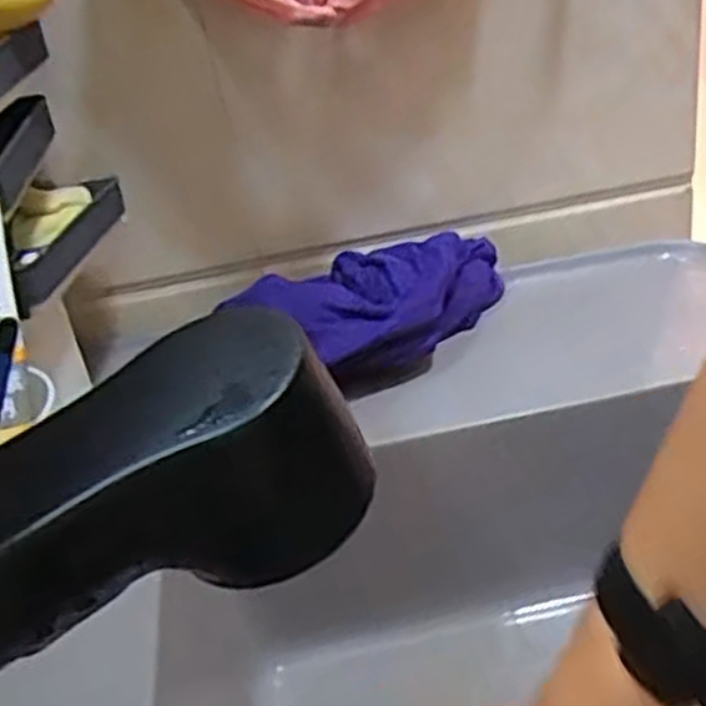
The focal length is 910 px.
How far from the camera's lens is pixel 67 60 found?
555 millimetres

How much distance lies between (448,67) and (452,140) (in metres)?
0.049

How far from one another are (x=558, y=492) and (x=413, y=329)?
0.136 meters

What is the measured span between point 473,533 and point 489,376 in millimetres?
95

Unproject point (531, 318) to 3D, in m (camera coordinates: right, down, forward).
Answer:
(0.121, -0.023, 0.601)

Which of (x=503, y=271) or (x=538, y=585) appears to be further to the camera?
(x=503, y=271)

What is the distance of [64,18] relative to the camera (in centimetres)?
54.4

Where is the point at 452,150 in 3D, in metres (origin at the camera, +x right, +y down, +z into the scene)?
(0.067, -0.136, 0.605)

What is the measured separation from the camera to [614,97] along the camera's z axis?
0.598 meters

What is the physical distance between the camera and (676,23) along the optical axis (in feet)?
1.894

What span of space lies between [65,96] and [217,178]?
100 millimetres

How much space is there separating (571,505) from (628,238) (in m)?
0.230

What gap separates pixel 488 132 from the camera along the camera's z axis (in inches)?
23.70

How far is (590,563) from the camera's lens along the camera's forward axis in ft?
1.853

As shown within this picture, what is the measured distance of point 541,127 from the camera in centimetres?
60.4

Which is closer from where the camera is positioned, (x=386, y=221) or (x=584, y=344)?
(x=584, y=344)

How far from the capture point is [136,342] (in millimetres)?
634

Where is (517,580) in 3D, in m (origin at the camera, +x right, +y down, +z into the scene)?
(0.102, 0.140, 0.558)

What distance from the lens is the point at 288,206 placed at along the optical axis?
0.617 metres

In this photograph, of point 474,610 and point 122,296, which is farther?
point 122,296

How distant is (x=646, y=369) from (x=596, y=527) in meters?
0.109
